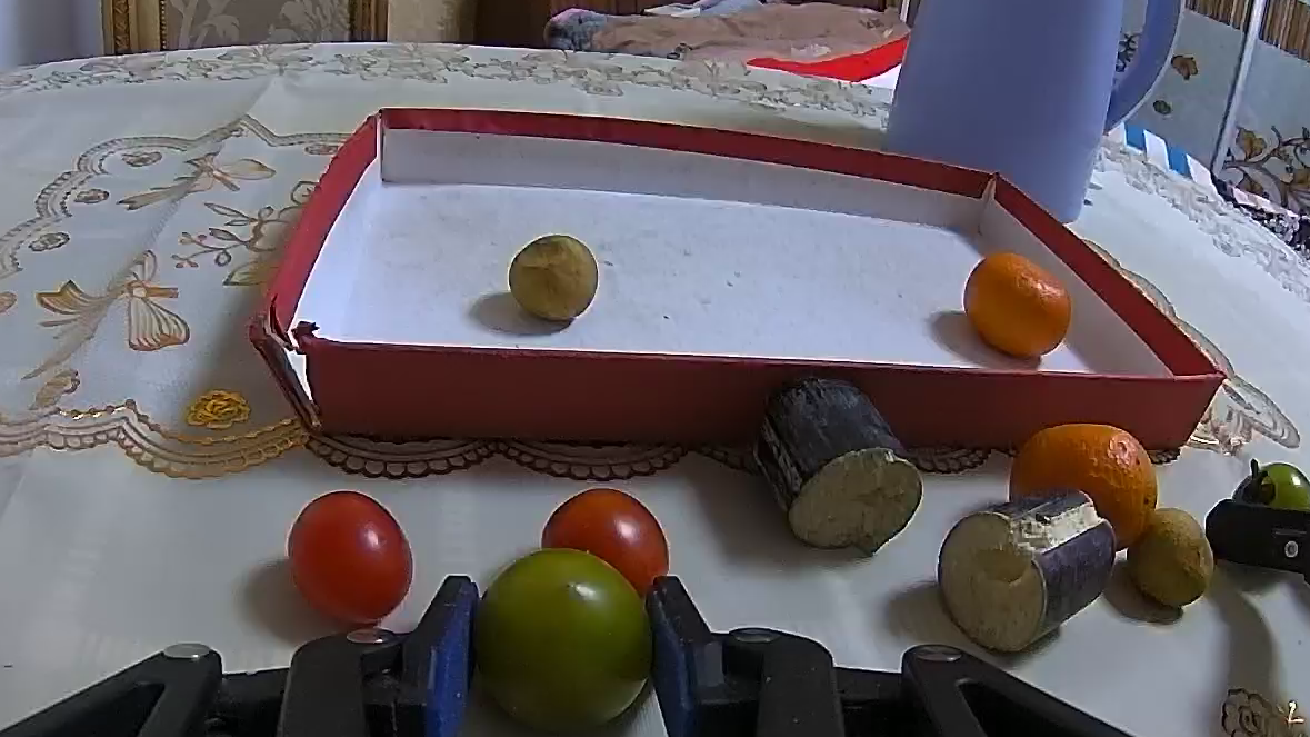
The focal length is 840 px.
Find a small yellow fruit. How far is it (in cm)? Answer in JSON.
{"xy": [553, 277], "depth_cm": 25.9}
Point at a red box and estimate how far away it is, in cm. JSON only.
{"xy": [757, 261], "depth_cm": 32.6}
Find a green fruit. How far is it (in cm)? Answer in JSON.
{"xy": [559, 633], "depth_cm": 13.0}
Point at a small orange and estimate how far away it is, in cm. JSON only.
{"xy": [1016, 302], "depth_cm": 27.5}
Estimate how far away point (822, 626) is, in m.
0.18
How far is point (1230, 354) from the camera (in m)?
0.33
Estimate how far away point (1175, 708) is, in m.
0.15
